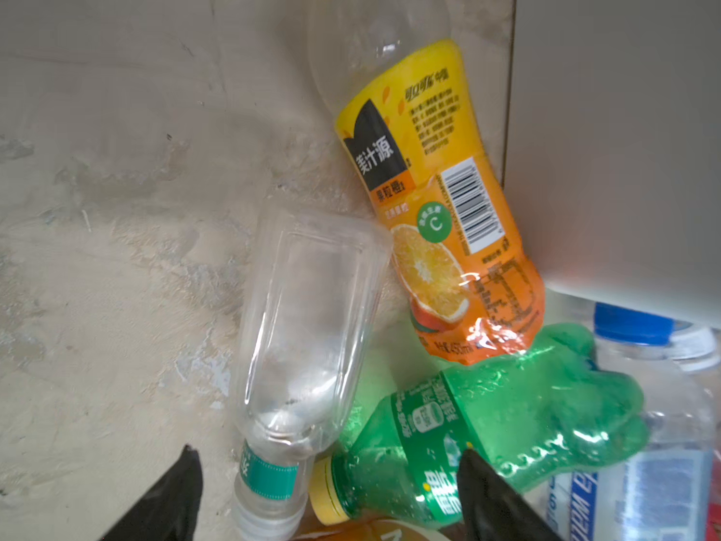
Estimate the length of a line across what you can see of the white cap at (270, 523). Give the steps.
Physical size ≈ 3.3 cm
Edges: (234, 520), (297, 526)
Size in the image = sqrt((297 - 234)^2 + (526 - 520)^2) = 63 px
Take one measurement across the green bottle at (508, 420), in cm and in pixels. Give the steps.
Physical size ≈ 15.8 cm
Edges: (310, 495), (629, 376)
Size in the image = sqrt((629 - 310)^2 + (495 - 376)^2) = 340 px
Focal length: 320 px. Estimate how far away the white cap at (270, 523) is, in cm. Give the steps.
Depth = focal length * physical size / size in the image = 320 * 3.3 / 63 = 16.8 cm
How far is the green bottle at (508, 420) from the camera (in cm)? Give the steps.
Depth = focal length * physical size / size in the image = 320 * 15.8 / 340 = 14.9 cm
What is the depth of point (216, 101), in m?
0.182
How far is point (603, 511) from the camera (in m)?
0.169
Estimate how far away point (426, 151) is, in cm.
13.2
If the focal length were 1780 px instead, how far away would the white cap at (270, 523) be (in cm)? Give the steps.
Depth = focal length * physical size / size in the image = 1780 * 3.3 / 63 = 93.2 cm
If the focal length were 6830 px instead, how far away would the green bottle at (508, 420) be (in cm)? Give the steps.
Depth = focal length * physical size / size in the image = 6830 * 15.8 / 340 = 317.4 cm
